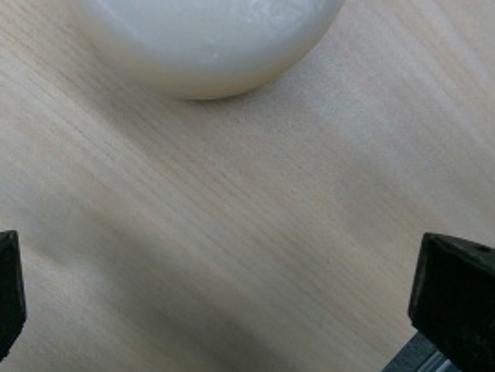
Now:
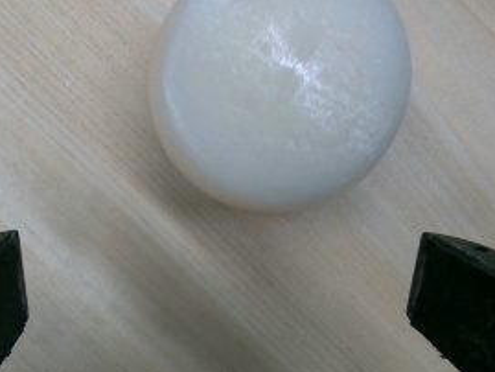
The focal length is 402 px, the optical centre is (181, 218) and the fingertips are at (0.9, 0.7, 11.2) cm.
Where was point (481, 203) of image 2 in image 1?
[470, 83]
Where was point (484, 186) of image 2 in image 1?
[472, 62]
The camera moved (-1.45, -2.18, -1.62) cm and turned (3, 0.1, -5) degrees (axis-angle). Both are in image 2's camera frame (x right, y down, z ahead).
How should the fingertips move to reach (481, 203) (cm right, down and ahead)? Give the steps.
In image 1: (470, 83)
Lens distortion: small
Corrected for the turn = (470, 83) rotated by (-3, -0.1, 5) degrees = (474, 131)
Parallax in y = 131 - 203 = -72 px
Pixels from centre = 131 - 218 = -87 px
Depth = (focal length * move down - pixels from centre * move ahead) / parallax = (402 * (-2.18) - (-87) * (-1.62)) / (-72) = (-876.36 - 140.94) / (-72) = -1017.3 / (-72) = 14.1 cm
Right of the camera = (x - centre x) * depth / focal length = (481 - 181) * 14.1 / 402 = 10.5 cm
Down from the camera = (y - centre y) * depth / focal length = (203 - 218) * 14.1 / 402 = -0.5 cm
Offset = (right, down, depth) - fingertips = (10.5, -0.5, 14.1) - (0.9, 0.7, 11.2) = (9.6, -1.2, 2.9) cm
Would the fingertips close on that exact spot? no
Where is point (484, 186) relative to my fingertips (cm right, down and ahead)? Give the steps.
In image 1: (472, 62)
Lens distortion: small
Corrected for the turn = (472, 62) rotated by (-3, -0.1, 5) degrees = (477, 111)
Parallax in y = 111 - 186 = -75 px
Pixels from centre = 111 - 218 = -107 px
Depth = (focal length * move down - pixels from centre * move ahead) / parallax = (402 * (-2.18) - (-107) * (-1.62)) / (-75) = (-876.36 - 173.34) / (-75) = -1049.7 / (-75) = 14.0 cm
Right of the camera = (x - centre x) * depth / focal length = (484 - 181) * 14.0 / 402 = 10.6 cm
Down from the camera = (y - centre y) * depth / focal length = (186 - 218) * 14.0 / 402 = -1.1 cm
Offset = (right, down, depth) - fingertips = (10.6, -1.1, 14.0) - (0.9, 0.7, 11.2) = (9.7, -1.8, 2.8) cm
Would the fingertips close on that exact spot? no
